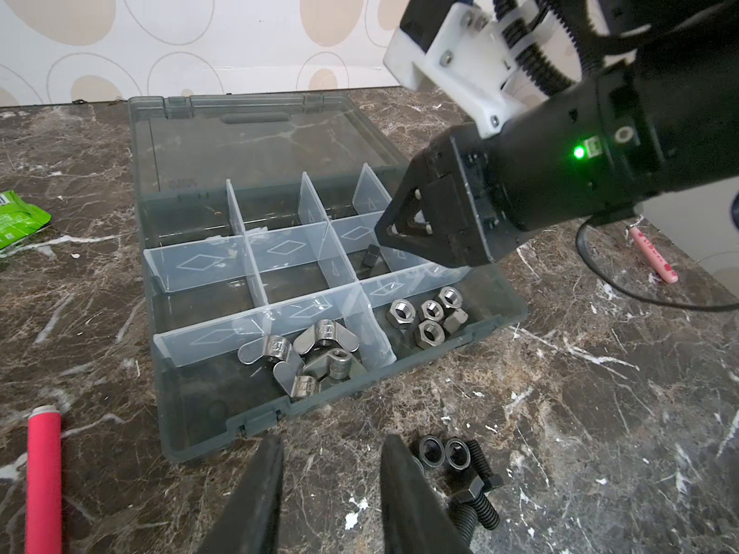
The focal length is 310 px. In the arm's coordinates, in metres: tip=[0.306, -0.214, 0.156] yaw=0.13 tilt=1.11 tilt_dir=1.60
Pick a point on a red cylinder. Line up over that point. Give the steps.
Red cylinder: at (43, 433)
Spot straight below the gripper: (285, 492)
Gap right in the picture ≈ -0.153 m
Gap up in the picture ≈ 0.026 m
Picture right, in the arm's axes = (cos(yaw), sin(yaw)) = (cos(0.13), sin(0.13)) = (0.992, 0.130)
Picture up, in the arm's axes = (-sin(yaw), cos(yaw)) = (-0.130, 0.992)
Move = gap right × picture right + gap up × picture up = -0.153 × (0.992, 0.130) + 0.026 × (-0.130, 0.992) = (-0.155, 0.006) m
Goal = tip + move = (0.306, -0.214) + (-0.155, 0.006) = (0.151, -0.208) m
Length of the move = √((-0.155)² + 0.006²) = 0.155 m
Already lined up (within 0.02 m)? 0.155 ≥ 0.02, so no
